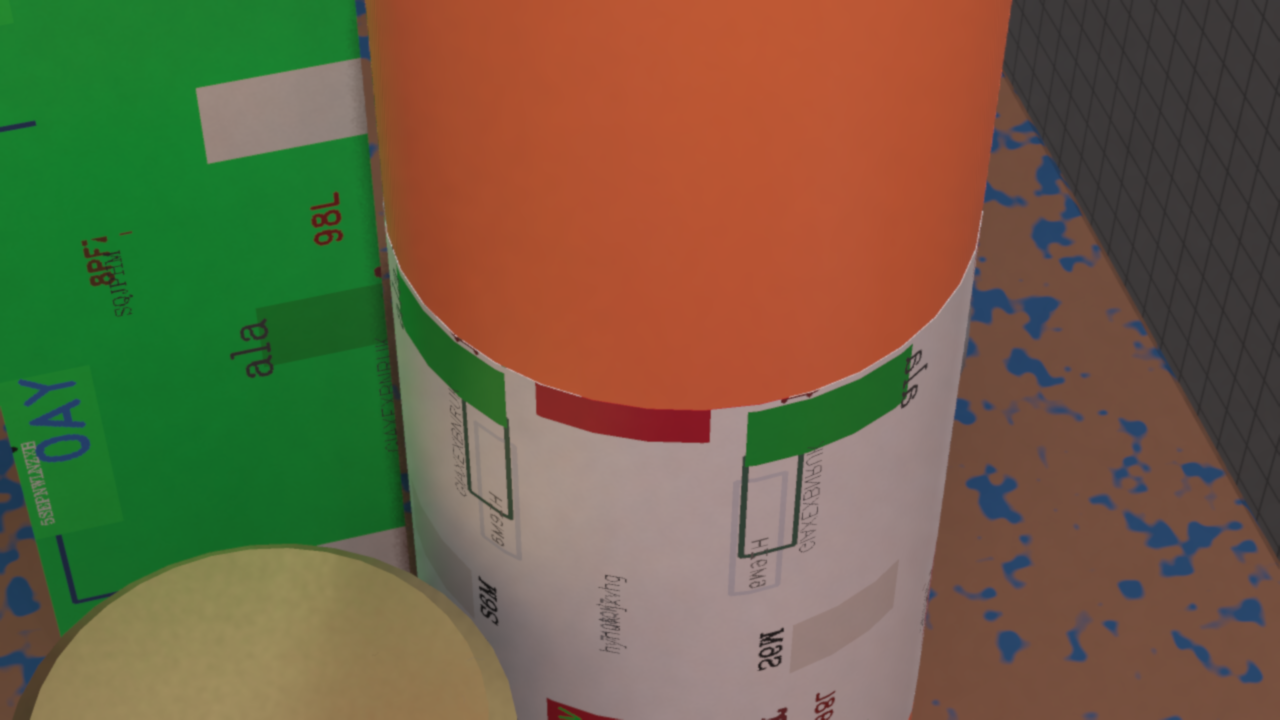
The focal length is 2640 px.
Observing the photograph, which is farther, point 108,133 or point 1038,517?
point 1038,517

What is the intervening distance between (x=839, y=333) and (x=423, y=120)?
2.47 inches

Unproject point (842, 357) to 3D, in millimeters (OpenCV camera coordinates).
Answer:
(28, 0, 360)

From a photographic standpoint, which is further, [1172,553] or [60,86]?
[1172,553]

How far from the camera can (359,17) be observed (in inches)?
25.72

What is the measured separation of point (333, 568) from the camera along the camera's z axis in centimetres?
39.8

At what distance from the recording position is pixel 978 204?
1.218 feet

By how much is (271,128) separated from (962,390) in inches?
7.66

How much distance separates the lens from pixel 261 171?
1.440 feet

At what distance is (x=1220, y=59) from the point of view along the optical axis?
111.1cm

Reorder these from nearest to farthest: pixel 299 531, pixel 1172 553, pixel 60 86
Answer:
pixel 60 86, pixel 299 531, pixel 1172 553

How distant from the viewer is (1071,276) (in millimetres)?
594

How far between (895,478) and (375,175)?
0.252 meters

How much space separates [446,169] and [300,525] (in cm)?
17.6

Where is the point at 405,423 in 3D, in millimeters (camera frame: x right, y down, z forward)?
(-37, 10, 412)

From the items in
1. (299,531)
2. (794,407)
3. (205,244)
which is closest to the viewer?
(794,407)

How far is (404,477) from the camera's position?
55.3cm

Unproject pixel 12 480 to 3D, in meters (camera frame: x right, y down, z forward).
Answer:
(-0.131, 0.025, 0.552)

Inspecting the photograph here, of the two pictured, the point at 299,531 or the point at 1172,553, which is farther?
the point at 1172,553

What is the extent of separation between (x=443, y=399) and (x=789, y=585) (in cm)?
5.9

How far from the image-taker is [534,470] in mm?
378

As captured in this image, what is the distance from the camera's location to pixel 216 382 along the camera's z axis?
1.549 ft

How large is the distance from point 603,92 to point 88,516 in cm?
20.4
